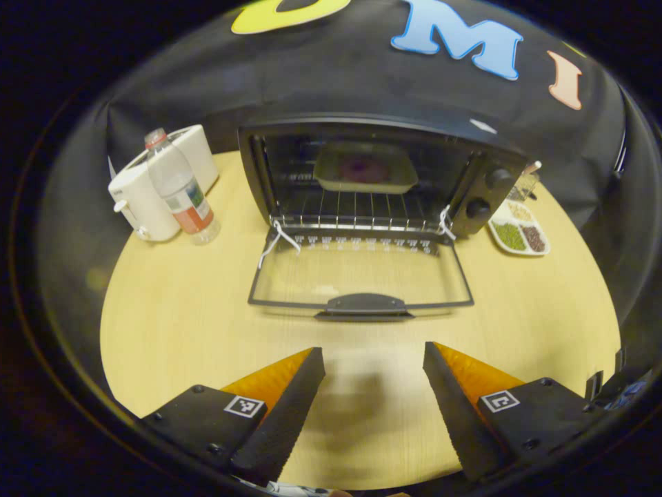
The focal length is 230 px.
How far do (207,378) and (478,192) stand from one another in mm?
450

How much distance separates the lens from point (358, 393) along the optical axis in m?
0.196

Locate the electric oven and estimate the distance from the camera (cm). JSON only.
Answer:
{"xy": [372, 172], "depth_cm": 32.0}

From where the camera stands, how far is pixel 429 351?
124 millimetres

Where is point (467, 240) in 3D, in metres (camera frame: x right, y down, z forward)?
(0.226, -0.016, 0.318)

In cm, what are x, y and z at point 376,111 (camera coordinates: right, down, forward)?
(4.5, -18.1, 20.6)

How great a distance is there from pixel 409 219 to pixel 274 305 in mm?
212

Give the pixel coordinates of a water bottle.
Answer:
(179, 190)

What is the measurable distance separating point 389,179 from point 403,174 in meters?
0.029

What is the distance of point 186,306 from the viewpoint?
271 mm

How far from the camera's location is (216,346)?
23.6cm

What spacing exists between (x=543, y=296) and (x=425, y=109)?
0.401 meters

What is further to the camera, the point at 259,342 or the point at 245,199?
the point at 245,199

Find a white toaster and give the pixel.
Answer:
(152, 182)

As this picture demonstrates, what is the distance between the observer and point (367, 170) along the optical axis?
324 mm

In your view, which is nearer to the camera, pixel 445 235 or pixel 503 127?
pixel 445 235

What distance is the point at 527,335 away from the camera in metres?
0.203

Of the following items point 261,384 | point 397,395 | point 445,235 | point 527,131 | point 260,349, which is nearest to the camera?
point 261,384

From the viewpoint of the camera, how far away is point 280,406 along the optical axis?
0.072 m

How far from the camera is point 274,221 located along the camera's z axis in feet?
0.980
